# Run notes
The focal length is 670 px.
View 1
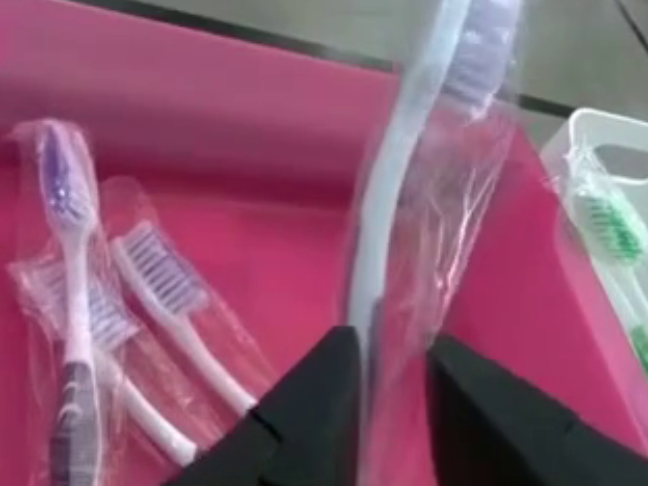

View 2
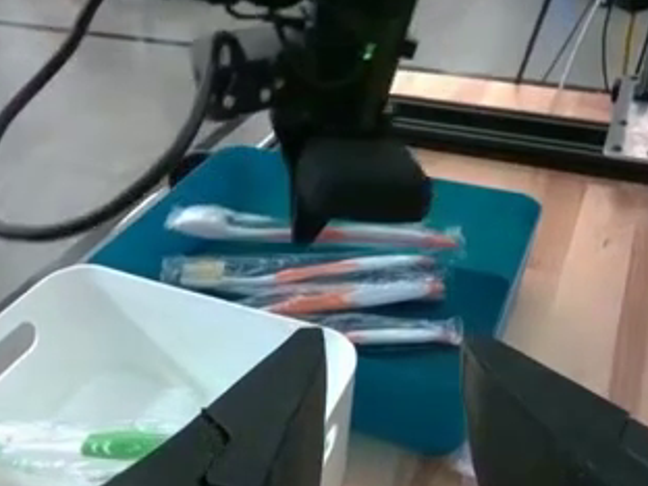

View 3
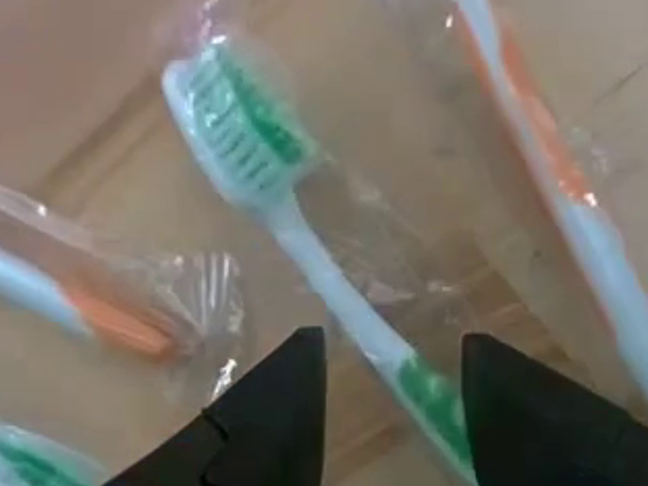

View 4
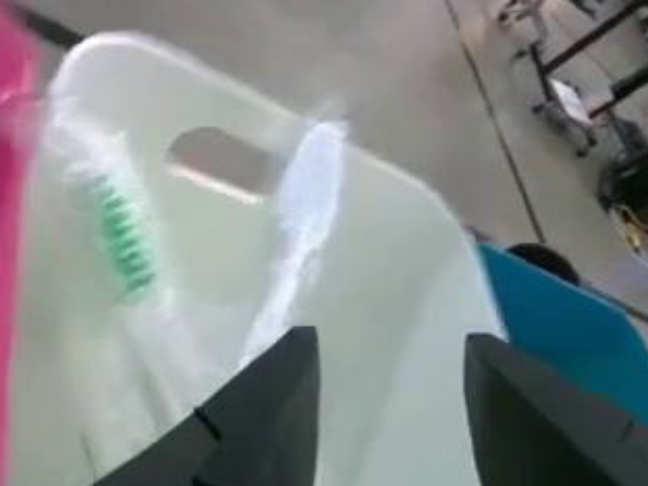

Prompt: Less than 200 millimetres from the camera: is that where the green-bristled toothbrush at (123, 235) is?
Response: Yep

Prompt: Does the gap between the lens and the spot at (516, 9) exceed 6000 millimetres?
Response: Nope

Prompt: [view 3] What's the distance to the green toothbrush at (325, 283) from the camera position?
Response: The green toothbrush at (325, 283) sits 122 millimetres from the camera.

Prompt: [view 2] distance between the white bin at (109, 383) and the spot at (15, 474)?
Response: The white bin at (109, 383) and the spot at (15, 474) sit about 101 millimetres from each other.

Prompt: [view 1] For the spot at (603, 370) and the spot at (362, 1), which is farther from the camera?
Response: Out of the spot at (603, 370) and the spot at (362, 1), the one further from the camera is the spot at (362, 1).

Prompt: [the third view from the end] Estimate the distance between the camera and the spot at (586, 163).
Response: The spot at (586, 163) is at a depth of 591 millimetres.

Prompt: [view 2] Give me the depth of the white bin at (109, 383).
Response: The image puts the white bin at (109, 383) at a depth of 414 millimetres.

